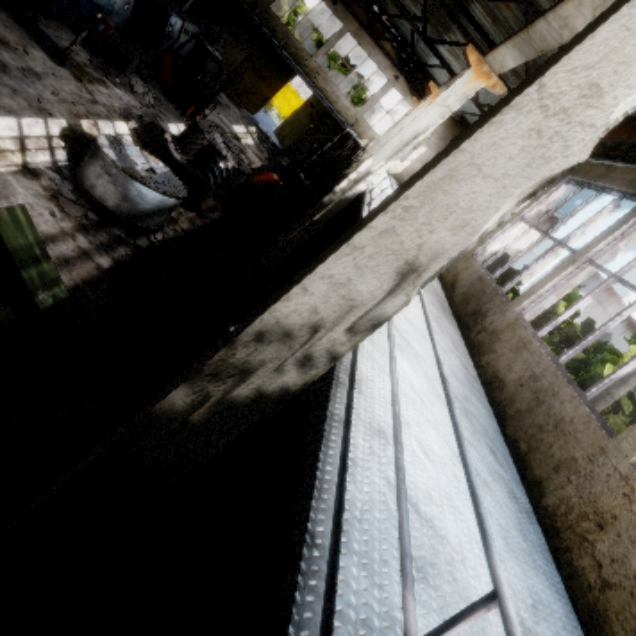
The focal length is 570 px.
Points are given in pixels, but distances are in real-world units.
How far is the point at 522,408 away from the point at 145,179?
8349 mm

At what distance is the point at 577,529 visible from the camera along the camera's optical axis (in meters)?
4.65

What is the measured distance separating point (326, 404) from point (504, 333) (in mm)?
5820

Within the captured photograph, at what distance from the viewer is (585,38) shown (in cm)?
256

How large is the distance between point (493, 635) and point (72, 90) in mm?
15369

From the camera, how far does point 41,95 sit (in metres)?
12.8

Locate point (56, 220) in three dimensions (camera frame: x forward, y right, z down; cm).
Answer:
(1002, -450, -174)

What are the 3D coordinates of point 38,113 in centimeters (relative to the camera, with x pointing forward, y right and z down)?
(1207, -590, -440)

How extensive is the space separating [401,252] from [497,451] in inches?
135

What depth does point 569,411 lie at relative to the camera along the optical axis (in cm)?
583

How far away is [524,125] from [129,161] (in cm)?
1028

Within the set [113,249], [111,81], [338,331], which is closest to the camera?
[338,331]

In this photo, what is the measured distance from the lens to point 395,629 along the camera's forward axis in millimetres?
2201

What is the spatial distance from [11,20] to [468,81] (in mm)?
11526

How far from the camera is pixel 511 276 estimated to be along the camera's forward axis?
202 feet

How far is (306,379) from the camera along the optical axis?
3247 millimetres

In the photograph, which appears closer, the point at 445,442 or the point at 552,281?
the point at 445,442

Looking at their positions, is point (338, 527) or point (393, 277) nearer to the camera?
point (338, 527)

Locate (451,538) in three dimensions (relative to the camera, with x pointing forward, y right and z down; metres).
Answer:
(3.21, 0.74, 1.18)

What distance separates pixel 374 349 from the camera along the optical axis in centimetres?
451

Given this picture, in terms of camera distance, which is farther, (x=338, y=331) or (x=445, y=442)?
(x=445, y=442)

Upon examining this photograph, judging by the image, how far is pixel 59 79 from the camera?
558 inches

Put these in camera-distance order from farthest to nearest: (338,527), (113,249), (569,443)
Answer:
(113,249) → (569,443) → (338,527)
